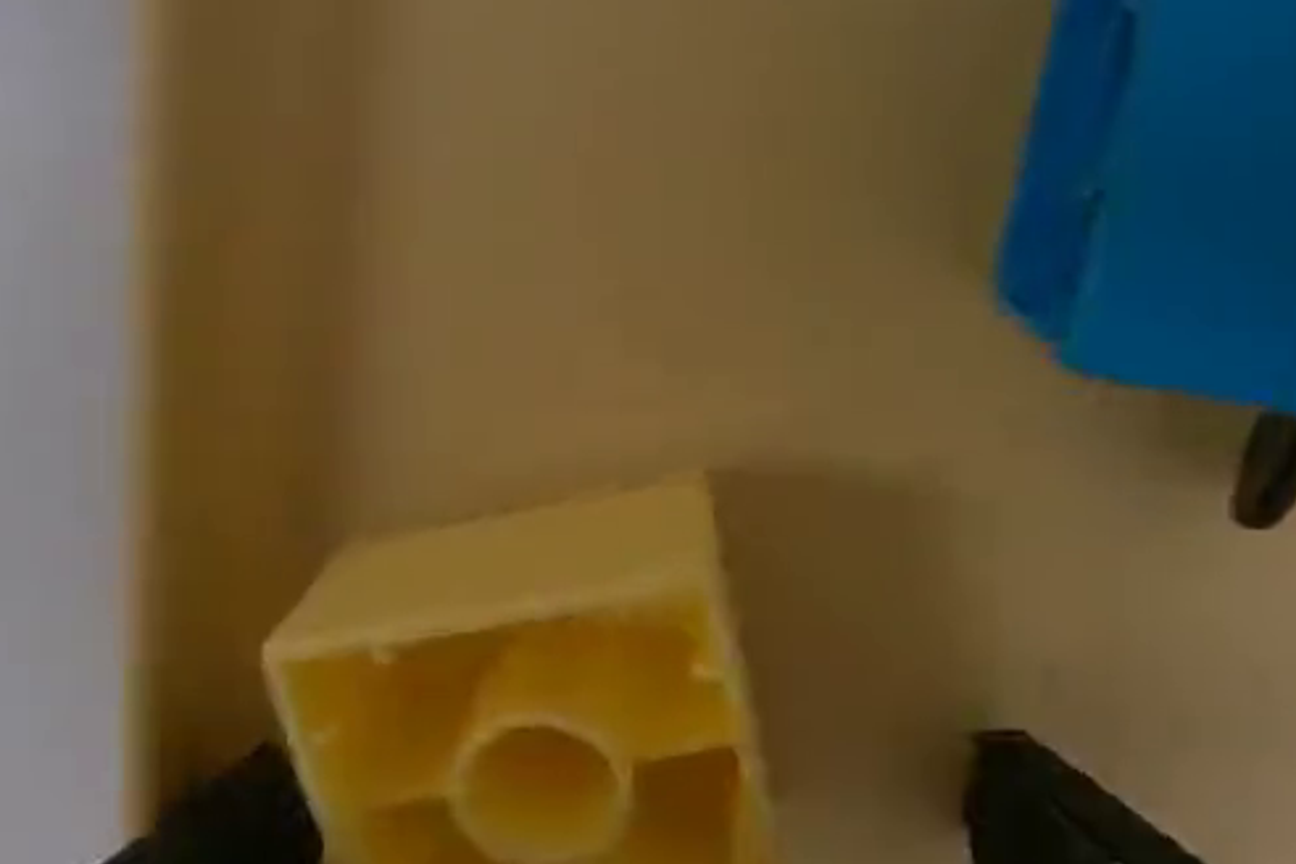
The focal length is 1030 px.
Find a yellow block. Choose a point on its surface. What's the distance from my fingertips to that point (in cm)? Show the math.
Where the fingertips would meet: at (646, 794), depth ≈ 9.5 cm
Yellow block: at (543, 791), depth ≈ 7.8 cm
Ahead = object depth - fingertip depth = 7.8 - 9.5 = -1.7 cm
Right of the fingertips ≈ -0.8 cm
Down from the fingertips ≈ -0.6 cm
Distance = sqrt(ahead^2 + right^2 + down^2) = sqrt((-1.7)^2 + (-0.8)^2 + (-0.6)^2) = 2.0 cm
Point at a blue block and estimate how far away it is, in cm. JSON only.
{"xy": [1278, 96], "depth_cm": 5.5}
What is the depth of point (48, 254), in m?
0.093
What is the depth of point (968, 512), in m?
0.095
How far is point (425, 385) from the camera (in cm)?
9.3
